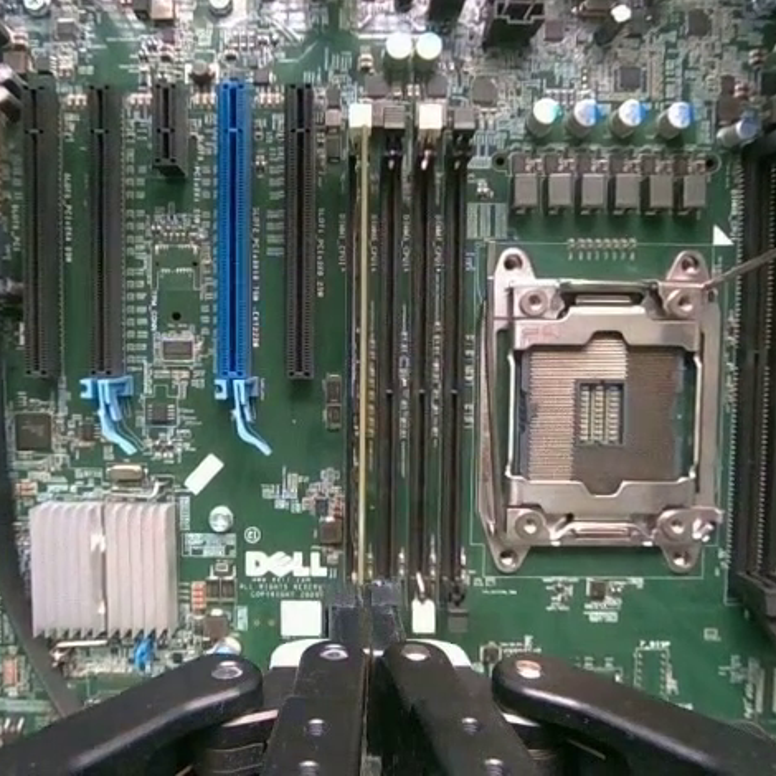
Does the silver heatsink @ x=103, y=557 stretch wider than 20 mm? Yes or no?
yes
The CPU socket @ x=601, y=387 from the motherboard @ x=367, y=301, distance? Answer in a sentence.
The 3D distance between the CPU socket @ x=601, y=387 and the motherboard @ x=367, y=301 comes to 79 mm.
What is the distance between the camera and the motherboard? Answer in a sentence.
The distance from the camera to the motherboard comes out to 205 mm.
